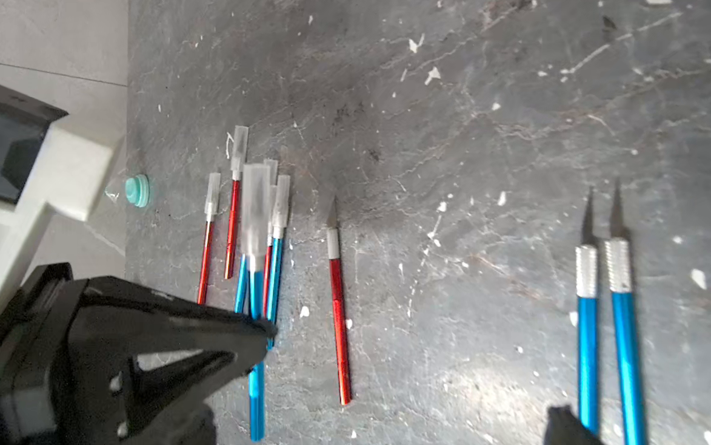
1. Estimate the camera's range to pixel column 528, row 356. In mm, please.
203
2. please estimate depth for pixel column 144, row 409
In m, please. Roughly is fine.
0.19
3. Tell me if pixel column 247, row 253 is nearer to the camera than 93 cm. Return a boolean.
True
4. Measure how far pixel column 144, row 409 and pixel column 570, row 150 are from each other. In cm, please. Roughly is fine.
22
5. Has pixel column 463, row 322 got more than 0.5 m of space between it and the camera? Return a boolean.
False
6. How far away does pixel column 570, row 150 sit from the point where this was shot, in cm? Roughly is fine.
18
